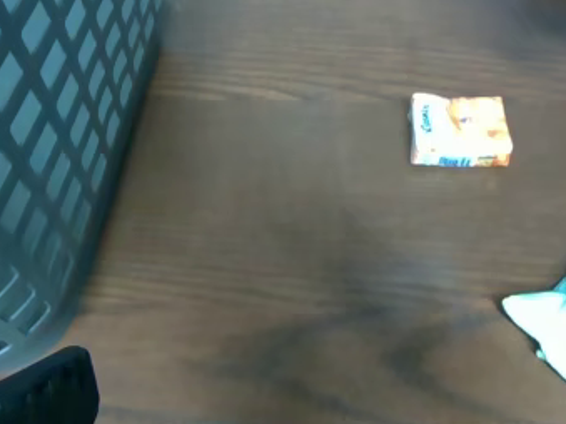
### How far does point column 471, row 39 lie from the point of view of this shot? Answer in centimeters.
47.4

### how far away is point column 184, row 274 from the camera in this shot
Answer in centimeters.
37.2

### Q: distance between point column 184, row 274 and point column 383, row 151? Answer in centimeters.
17.2

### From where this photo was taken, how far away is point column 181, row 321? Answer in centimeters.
35.4

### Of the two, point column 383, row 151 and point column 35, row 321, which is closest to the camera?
point column 35, row 321

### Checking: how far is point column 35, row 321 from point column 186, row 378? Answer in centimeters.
8.9

